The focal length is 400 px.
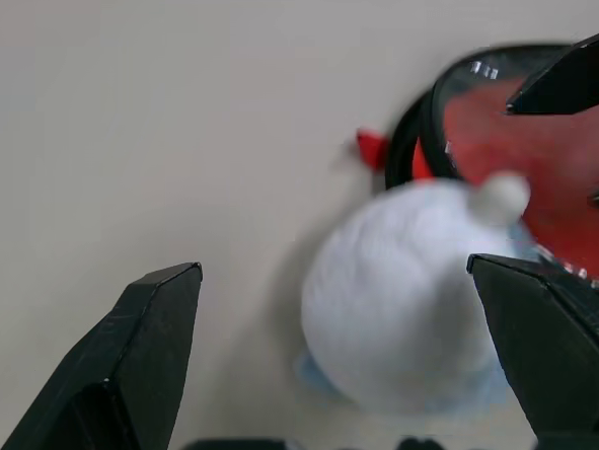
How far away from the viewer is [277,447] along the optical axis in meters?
0.053

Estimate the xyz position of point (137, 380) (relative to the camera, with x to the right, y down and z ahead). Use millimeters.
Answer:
(-26, 25, 64)

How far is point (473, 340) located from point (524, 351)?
2.4 centimetres

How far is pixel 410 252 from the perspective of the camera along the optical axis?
10.6cm

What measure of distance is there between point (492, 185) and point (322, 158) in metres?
0.107

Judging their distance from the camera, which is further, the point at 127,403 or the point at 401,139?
the point at 401,139

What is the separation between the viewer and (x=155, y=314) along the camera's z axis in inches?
2.88

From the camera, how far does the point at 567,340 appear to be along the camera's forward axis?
6.7 cm

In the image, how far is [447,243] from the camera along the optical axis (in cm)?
10.9

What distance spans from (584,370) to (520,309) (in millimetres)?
19

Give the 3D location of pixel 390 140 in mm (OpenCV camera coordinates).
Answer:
(47, -43, 206)

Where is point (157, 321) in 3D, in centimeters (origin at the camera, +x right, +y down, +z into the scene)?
(-2.6, 1.8, 7.4)

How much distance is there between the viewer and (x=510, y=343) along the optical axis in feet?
0.277

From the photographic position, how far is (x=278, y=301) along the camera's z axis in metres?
0.169

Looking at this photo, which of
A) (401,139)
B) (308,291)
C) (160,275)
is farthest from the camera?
(401,139)

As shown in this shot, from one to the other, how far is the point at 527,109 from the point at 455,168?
3.4 cm

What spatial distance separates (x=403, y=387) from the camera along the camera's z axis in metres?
0.112

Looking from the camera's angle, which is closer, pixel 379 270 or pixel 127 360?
pixel 127 360

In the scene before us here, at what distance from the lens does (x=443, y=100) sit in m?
0.193

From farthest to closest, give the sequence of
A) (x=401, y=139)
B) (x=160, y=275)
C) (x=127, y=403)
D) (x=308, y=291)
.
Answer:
(x=401, y=139) → (x=308, y=291) → (x=160, y=275) → (x=127, y=403)

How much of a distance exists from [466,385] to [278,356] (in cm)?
6.9

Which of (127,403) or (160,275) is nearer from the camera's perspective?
(127,403)

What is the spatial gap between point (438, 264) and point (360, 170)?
0.114 metres
